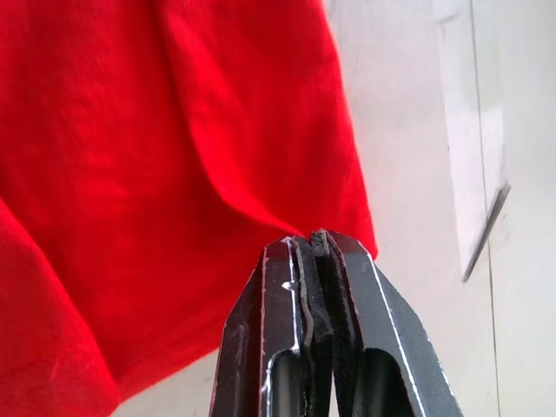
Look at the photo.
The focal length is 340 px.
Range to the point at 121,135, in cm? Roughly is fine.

10 centimeters

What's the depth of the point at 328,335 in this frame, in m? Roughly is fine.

0.06 meters

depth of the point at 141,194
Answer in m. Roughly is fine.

0.10 meters

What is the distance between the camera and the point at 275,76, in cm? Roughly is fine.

11 centimeters

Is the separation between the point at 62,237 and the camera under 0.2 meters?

Yes

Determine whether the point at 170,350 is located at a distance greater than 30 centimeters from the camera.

No

